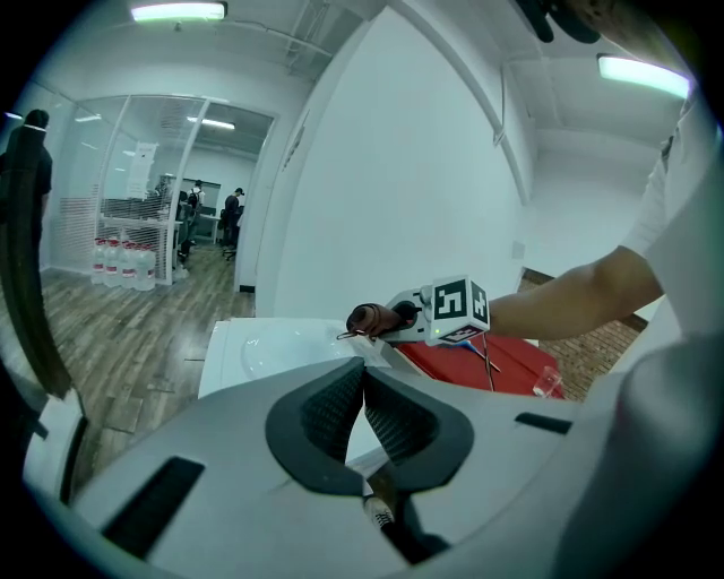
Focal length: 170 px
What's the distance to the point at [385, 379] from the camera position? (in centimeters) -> 8.4 cm
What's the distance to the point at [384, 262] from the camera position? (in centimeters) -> 63.3 cm
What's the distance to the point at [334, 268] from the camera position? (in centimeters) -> 53.3 cm
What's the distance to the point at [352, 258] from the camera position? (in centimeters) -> 55.5 cm
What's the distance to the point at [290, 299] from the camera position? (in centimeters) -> 49.0 cm
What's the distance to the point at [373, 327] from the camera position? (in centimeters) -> 29.0 cm
